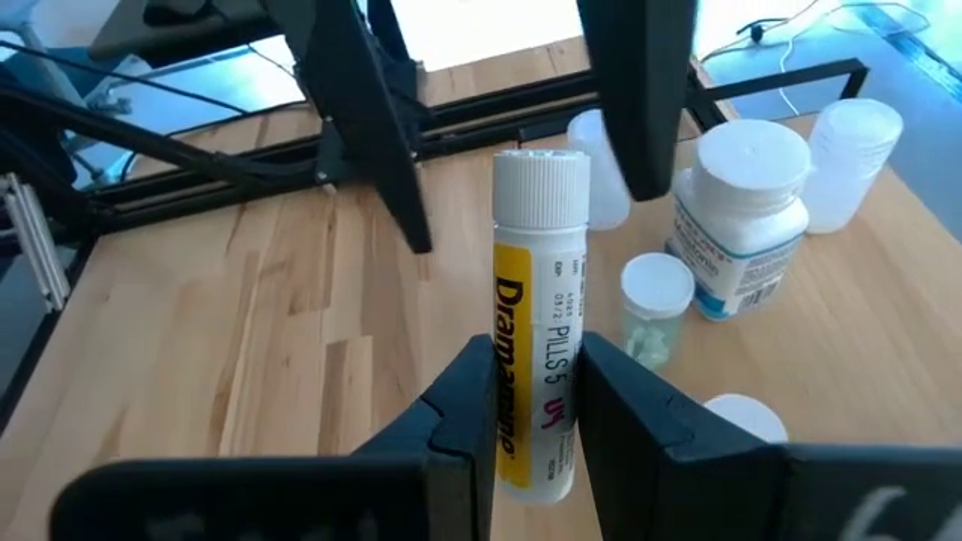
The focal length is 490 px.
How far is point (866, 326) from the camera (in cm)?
22.0
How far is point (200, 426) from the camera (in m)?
0.416
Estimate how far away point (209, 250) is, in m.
0.546
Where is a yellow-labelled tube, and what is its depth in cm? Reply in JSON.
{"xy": [537, 350], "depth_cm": 9.3}
